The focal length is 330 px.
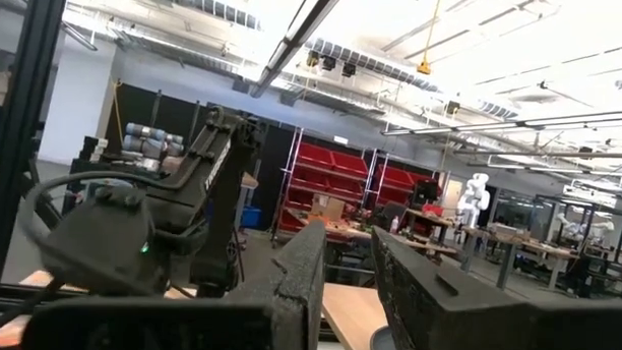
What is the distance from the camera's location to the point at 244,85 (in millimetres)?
4709

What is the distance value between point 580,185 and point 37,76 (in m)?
6.005

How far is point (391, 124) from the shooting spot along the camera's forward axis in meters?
4.953

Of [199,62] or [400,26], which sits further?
[199,62]

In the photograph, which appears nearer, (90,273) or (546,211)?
(90,273)

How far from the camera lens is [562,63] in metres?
3.421

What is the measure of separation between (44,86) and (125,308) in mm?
638

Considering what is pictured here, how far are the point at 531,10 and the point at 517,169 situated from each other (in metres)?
2.684

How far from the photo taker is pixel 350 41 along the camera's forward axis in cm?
377.2

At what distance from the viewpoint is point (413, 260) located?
0.076 m

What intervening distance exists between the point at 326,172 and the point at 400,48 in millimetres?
1742

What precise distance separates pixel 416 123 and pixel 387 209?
1.894m

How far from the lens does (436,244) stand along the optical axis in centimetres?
334.2

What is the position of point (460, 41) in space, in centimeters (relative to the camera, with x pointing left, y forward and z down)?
(-160.1, 349.2, -142.9)

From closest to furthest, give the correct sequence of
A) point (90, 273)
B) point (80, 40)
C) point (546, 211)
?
point (90, 273), point (80, 40), point (546, 211)

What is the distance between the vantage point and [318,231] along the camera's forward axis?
0.095 m

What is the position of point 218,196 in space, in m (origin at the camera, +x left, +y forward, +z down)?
(0.165, 0.584, 0.039)

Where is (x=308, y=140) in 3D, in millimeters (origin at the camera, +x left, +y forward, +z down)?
(36, 4426, -457)

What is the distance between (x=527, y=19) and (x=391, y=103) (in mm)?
2000

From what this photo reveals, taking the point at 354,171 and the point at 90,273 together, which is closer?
the point at 90,273

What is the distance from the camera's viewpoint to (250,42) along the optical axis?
4118 mm

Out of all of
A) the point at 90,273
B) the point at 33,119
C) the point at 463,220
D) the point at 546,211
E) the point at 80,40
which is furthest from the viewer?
the point at 546,211

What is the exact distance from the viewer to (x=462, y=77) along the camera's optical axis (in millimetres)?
4158
